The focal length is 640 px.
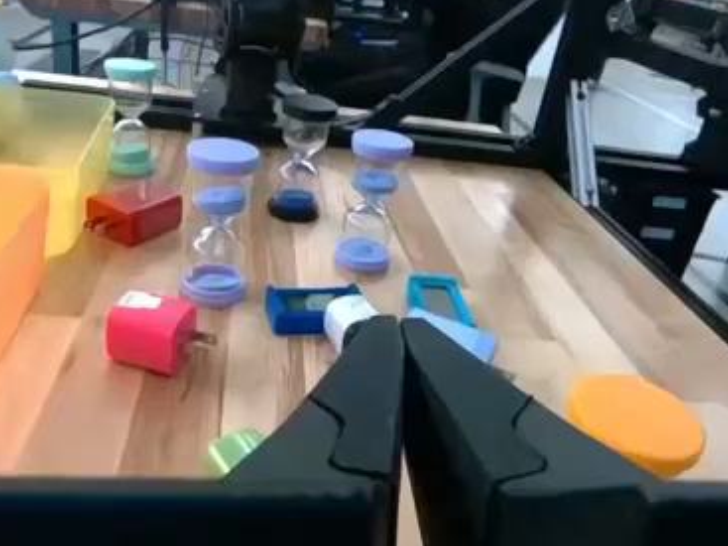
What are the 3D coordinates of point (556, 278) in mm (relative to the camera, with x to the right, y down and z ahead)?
(152, 4, 517)

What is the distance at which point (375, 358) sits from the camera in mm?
89

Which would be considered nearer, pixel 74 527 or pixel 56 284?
pixel 74 527

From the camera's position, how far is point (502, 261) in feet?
1.734

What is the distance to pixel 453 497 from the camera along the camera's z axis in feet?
0.253

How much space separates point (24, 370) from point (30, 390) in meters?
0.017

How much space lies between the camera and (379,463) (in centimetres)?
6.2

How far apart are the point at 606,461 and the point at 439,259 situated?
0.454 meters

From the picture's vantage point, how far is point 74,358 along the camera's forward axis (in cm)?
34.7

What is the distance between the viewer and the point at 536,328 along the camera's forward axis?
450mm

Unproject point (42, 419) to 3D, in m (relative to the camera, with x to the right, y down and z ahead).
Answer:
(-0.155, 0.071, 0.305)

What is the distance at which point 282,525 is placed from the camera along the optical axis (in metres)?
0.035

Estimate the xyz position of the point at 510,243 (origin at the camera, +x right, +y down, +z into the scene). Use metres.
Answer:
(0.127, -0.026, 0.562)

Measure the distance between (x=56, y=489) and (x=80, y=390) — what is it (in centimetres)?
32.1

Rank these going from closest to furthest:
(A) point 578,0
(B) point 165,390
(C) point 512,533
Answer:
(C) point 512,533 → (B) point 165,390 → (A) point 578,0

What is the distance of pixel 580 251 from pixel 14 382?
17.66 inches

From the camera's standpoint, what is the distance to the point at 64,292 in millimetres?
398

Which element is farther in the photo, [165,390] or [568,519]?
[165,390]

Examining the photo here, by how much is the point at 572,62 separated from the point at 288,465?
2.528 ft

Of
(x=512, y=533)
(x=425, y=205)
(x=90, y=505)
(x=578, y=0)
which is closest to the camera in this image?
(x=90, y=505)

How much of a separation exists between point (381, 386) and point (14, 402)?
29.5 centimetres

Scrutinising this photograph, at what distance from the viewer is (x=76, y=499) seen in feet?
0.114

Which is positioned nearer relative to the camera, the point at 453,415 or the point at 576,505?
the point at 576,505
